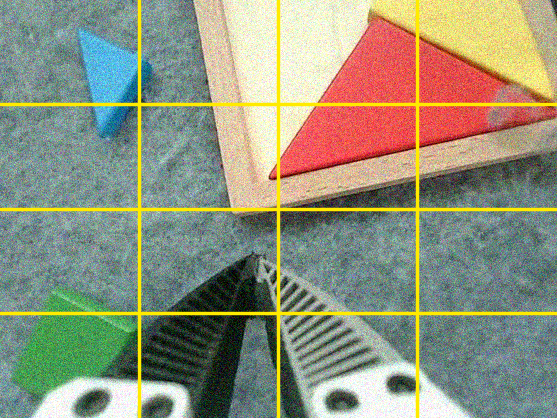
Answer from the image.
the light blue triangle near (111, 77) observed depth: 5.9 in
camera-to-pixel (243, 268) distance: 4.8 in
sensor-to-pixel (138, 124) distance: 6.1 in
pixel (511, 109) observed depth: 4.9 in
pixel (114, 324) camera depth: 5.2 in
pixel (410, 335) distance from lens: 5.0 in
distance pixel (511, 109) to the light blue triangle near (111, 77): 5.5 in
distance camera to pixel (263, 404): 5.2 in
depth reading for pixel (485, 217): 5.1 in
